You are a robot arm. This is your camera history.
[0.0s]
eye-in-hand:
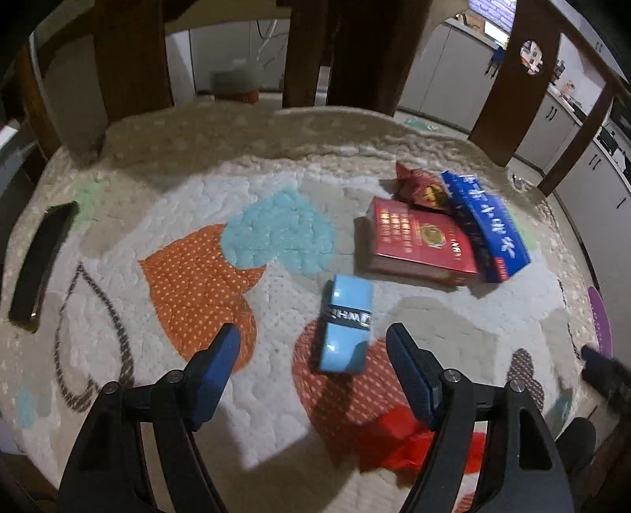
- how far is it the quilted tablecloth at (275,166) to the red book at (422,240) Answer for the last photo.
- 6.2 inches
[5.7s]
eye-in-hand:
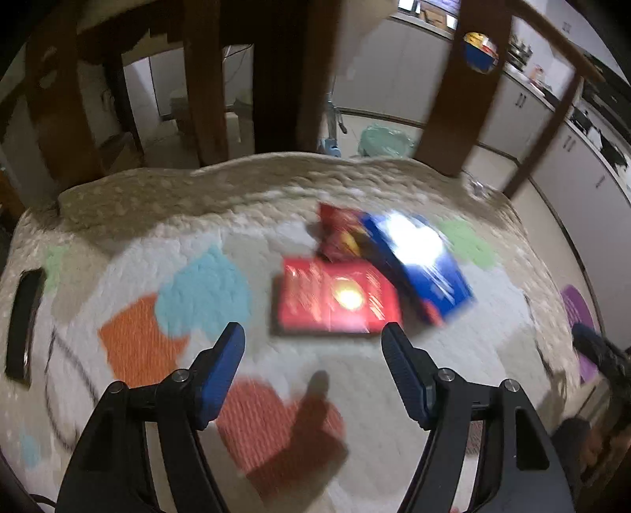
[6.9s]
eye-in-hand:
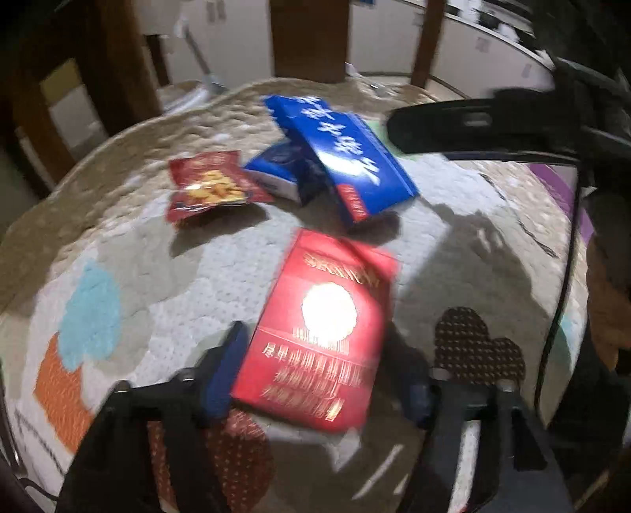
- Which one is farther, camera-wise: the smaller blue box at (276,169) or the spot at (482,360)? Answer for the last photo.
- the smaller blue box at (276,169)
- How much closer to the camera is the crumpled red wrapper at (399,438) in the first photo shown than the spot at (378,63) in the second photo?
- 35.7 inches
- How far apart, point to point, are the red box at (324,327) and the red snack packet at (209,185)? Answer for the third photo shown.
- 4.4 inches
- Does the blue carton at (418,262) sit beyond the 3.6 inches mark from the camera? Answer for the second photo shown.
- yes
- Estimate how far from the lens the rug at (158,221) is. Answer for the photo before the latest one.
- 8.9 inches
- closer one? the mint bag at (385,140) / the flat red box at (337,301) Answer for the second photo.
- the flat red box
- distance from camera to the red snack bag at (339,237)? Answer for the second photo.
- 7.8 inches
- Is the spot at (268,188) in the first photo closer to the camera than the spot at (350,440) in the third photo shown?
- no
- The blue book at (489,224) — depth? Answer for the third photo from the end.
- 6.5 inches
